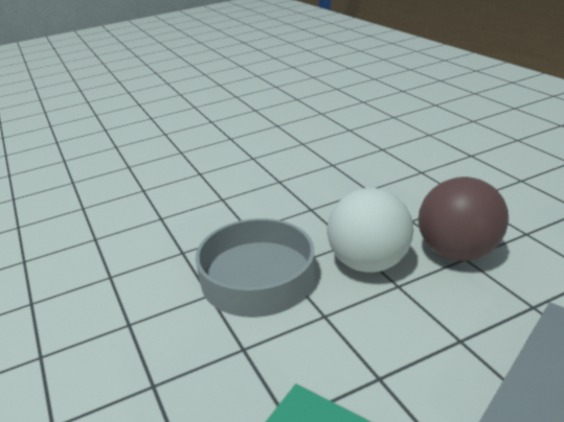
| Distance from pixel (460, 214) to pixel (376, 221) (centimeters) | 5 |
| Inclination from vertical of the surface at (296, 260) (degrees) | 89 |
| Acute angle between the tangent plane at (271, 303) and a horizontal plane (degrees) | 89 |
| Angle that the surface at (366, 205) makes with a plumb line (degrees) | 68 |
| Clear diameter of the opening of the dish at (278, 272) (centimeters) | 8 |
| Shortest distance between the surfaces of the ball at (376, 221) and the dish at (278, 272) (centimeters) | 1 |
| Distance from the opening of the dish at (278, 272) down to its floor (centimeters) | 2 |
